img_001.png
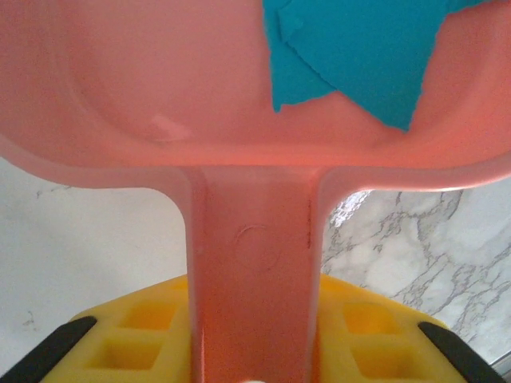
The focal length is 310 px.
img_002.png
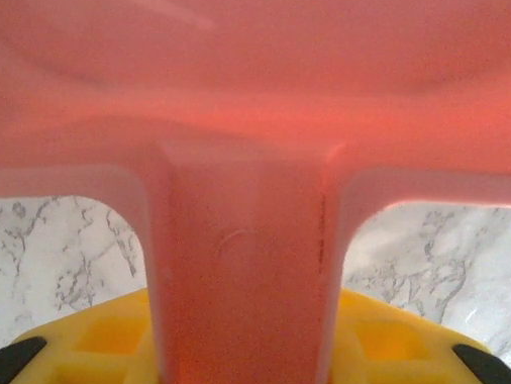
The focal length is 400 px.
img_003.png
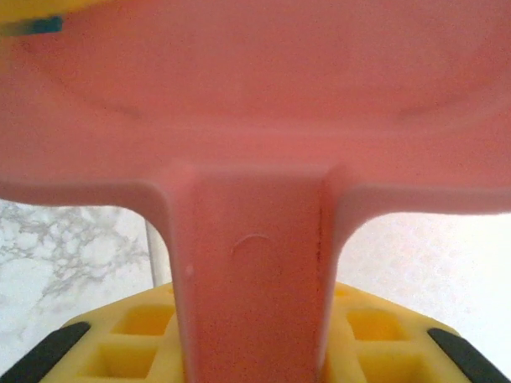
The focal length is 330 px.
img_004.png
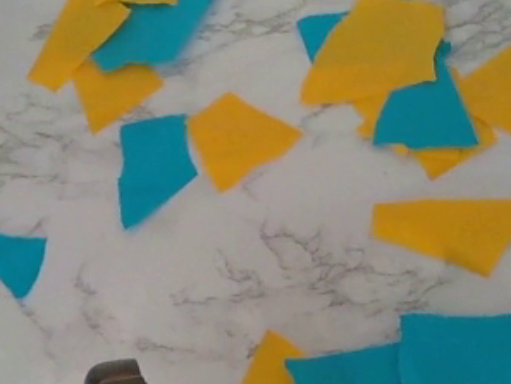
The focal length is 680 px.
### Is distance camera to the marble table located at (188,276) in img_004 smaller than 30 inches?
Yes

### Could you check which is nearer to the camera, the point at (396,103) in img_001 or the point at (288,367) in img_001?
The point at (288,367) in img_001

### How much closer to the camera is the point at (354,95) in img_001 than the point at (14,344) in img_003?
11.3 inches

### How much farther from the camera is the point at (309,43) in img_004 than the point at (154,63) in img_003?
12.4 inches

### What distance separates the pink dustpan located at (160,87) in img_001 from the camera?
4.0 inches

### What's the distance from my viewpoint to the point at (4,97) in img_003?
2.6 inches

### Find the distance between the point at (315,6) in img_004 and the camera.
15.7 inches

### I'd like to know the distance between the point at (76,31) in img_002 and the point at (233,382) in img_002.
2.8 inches

